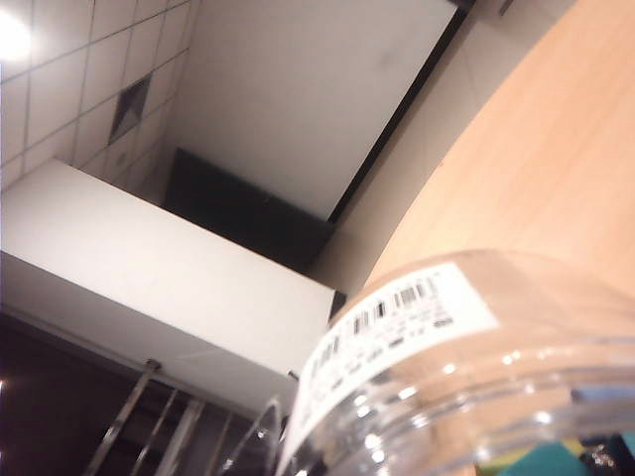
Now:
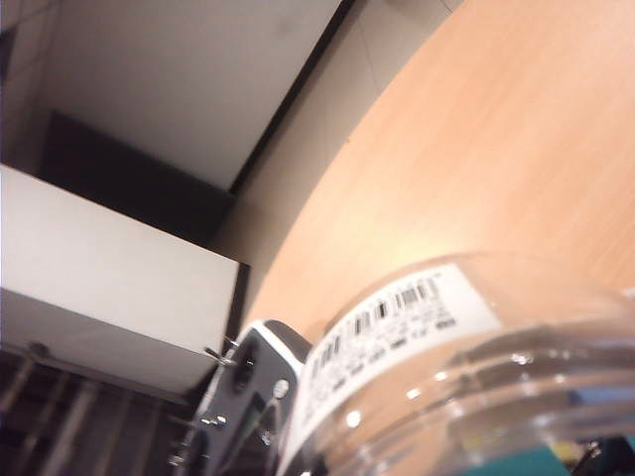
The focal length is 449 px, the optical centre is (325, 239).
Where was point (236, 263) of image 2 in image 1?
[332, 291]
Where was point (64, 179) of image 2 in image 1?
[184, 211]
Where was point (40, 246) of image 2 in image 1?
[160, 270]
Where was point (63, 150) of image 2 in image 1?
[184, 185]
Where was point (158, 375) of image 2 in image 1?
[256, 398]
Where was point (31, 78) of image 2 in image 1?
[159, 123]
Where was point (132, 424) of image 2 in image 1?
[231, 445]
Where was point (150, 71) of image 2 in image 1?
[259, 112]
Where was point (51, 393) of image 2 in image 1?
[161, 407]
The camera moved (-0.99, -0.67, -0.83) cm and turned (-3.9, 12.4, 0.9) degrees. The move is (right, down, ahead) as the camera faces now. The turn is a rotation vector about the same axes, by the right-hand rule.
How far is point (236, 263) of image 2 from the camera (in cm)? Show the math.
In image 1: (332, 291)
Lens distortion: small
Without the rotation = (332, 291) rotated by (3.9, -12.4, -0.9) degrees = (234, 261)
Parallax in x = 234 - 236 = -2 px, too small to triangulate
Depth by eye ≈ 362.4 cm
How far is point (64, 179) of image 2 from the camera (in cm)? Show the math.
In image 1: (184, 211)
Lens distortion: small
Without the rotation = (184, 211) rotated by (3.9, -12.4, -0.9) degrees = (65, 179)
Parallax in x = 65 - 64 = 1 px, too small to triangulate
Depth by eye ≈ 500.4 cm
